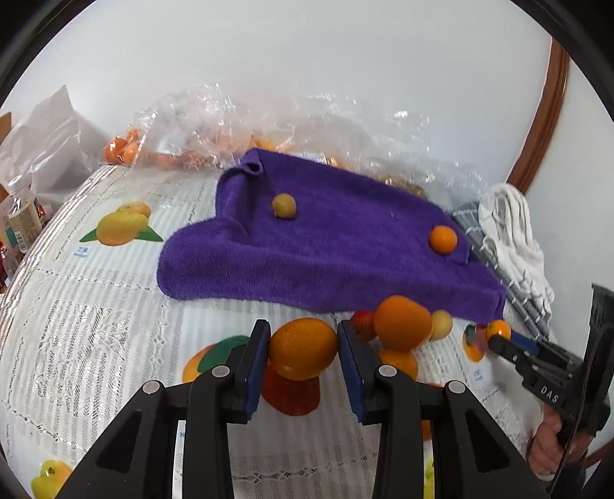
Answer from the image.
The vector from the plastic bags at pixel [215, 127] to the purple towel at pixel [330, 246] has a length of 21.8 cm.
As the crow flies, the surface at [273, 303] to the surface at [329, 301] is 4.1 cm.
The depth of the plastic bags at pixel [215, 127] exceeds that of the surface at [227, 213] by 8.9 cm.
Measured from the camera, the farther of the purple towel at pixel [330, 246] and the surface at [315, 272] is the purple towel at pixel [330, 246].
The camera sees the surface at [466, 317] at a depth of 21.9 cm.
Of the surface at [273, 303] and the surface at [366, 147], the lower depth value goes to the surface at [273, 303].
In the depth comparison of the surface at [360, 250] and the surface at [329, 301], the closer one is the surface at [329, 301].
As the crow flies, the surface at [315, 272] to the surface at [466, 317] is 19.7 cm.
